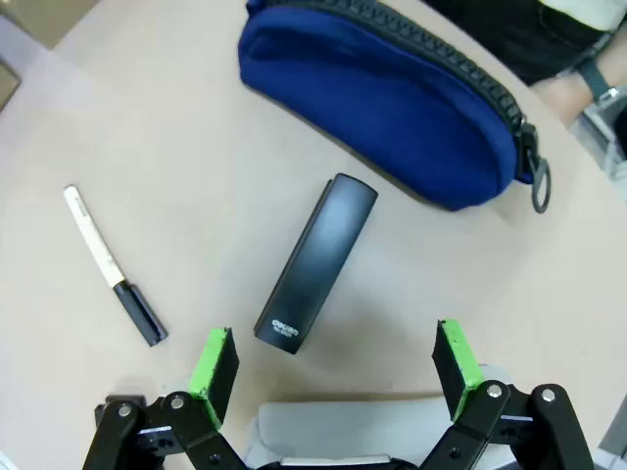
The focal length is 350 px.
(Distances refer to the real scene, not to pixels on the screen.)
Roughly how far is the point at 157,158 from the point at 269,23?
12.4 centimetres

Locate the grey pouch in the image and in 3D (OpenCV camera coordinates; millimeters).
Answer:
(344, 432), at (23, 140, 238)

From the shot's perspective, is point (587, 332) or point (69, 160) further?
point (587, 332)

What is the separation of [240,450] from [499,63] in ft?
1.344

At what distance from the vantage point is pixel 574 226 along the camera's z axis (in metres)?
0.280

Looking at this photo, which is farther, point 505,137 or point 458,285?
point 458,285

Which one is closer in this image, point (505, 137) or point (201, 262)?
point (505, 137)

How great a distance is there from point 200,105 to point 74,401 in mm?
252

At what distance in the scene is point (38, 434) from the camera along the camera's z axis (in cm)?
20.7

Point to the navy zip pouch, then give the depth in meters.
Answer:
(393,107), 0.219 meters

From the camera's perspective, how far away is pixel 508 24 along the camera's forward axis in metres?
0.304

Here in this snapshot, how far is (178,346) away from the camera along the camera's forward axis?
23.1cm

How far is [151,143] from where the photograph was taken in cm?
24.1

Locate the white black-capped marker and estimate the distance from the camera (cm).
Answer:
(109, 266), 22.7 cm

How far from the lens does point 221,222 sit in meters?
0.243

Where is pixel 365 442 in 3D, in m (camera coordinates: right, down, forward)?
(0.039, 0.150, 0.239)

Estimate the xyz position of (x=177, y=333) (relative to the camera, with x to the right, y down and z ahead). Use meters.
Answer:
(-0.094, 0.063, 0.232)

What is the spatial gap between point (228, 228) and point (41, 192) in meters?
0.164

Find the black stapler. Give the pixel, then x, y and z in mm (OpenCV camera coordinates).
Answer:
(319, 262), at (4, 11, 206)

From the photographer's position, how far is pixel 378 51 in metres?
0.185

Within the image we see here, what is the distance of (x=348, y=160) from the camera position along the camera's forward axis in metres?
0.257
